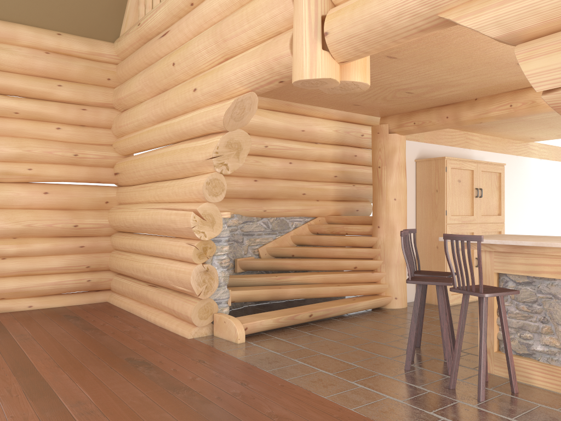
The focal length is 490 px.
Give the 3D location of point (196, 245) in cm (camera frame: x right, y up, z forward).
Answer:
(-101, -42, 582)

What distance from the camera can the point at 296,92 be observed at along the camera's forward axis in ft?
20.4

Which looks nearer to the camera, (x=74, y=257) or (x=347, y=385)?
(x=347, y=385)

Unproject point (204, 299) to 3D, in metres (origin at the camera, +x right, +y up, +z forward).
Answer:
(-0.91, -1.06, 5.80)

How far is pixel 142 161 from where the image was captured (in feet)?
23.6

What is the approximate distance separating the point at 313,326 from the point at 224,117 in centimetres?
298

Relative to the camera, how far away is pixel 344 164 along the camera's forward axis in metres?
9.02

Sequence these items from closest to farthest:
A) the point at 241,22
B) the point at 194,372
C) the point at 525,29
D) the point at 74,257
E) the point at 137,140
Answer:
the point at 525,29 → the point at 194,372 → the point at 241,22 → the point at 137,140 → the point at 74,257

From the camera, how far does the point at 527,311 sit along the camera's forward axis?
4.32 m

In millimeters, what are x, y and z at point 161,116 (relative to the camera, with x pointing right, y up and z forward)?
(-1633, 1288, 6660)

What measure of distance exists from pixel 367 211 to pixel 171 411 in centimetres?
633

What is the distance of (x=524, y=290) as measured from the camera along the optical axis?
4327 mm

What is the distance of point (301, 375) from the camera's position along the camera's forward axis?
14.7ft

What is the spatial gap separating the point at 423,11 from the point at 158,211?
4.36 m

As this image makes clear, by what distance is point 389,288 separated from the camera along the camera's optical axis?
7.65 metres

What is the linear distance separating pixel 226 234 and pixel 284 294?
129cm

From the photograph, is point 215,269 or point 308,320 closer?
point 215,269

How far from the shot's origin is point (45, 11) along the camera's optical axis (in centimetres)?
750

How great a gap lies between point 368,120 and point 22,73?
597cm

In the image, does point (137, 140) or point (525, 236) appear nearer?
point (525, 236)

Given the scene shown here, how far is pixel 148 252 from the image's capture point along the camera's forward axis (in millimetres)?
6969

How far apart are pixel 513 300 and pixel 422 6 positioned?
2778 millimetres

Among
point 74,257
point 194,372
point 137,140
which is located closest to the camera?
point 194,372
